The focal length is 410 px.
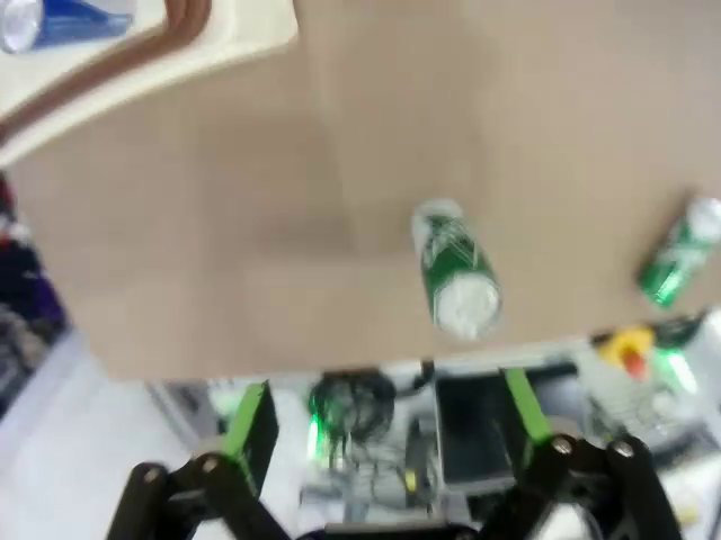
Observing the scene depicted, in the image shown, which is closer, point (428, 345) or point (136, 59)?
point (136, 59)

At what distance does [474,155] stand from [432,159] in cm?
3.9

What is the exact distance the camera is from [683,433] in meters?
0.78

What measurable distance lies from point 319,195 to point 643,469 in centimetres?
33.3

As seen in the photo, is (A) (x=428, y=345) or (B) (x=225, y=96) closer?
(B) (x=225, y=96)

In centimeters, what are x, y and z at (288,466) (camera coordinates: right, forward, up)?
(-12.1, 60.8, -30.8)

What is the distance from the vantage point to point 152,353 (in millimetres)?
480

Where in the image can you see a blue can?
(63,17)

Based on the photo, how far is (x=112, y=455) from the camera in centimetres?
141.2

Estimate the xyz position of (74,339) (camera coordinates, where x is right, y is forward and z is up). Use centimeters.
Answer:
(-129.8, 150.0, -27.9)

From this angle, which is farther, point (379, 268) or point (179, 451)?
point (179, 451)

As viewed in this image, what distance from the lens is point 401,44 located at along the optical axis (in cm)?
29.6

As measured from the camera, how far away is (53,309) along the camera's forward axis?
1.28 m

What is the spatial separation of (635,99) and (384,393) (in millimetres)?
557

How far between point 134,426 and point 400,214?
5.987 feet

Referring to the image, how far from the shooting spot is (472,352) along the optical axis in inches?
18.00

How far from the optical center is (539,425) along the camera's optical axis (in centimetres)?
10.9

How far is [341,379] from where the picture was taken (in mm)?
636
